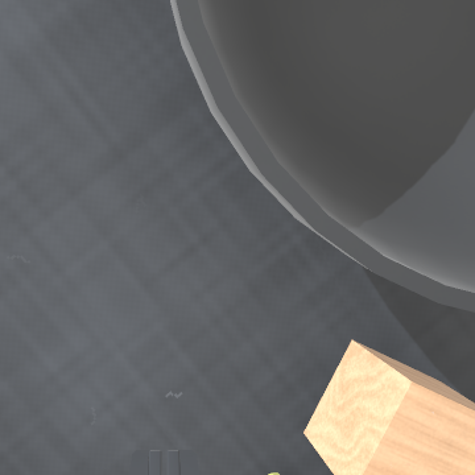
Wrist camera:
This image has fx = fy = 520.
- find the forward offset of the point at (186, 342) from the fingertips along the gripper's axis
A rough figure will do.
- Something like 4 cm.
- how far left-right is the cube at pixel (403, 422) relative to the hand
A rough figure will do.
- 5 cm right to line up with the cube at pixel (403, 422).
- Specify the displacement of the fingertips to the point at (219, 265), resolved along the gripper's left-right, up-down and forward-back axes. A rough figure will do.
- 1 cm right, 1 cm up and 5 cm forward, relative to the hand.
